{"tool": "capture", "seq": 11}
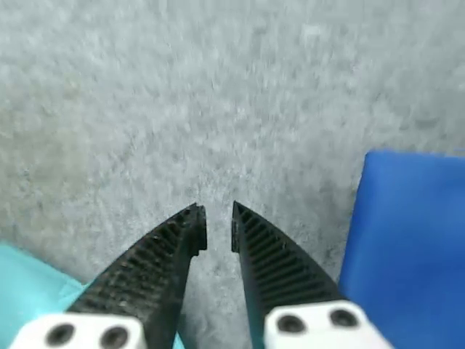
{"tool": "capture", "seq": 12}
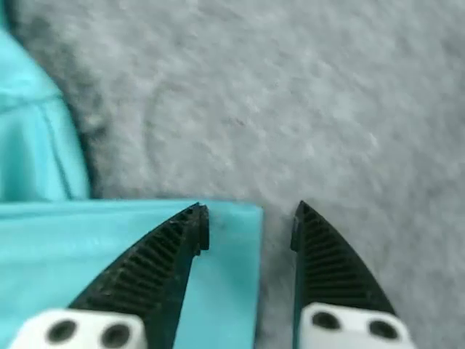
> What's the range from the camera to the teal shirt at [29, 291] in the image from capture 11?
roughly 6.8 inches
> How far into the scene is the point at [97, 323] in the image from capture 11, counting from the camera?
roughly 3.0 inches
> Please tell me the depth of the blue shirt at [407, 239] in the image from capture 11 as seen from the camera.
roughly 5.6 inches
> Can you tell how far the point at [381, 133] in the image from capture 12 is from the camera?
roughly 5.1 inches
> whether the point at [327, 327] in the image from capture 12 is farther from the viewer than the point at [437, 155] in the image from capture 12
no
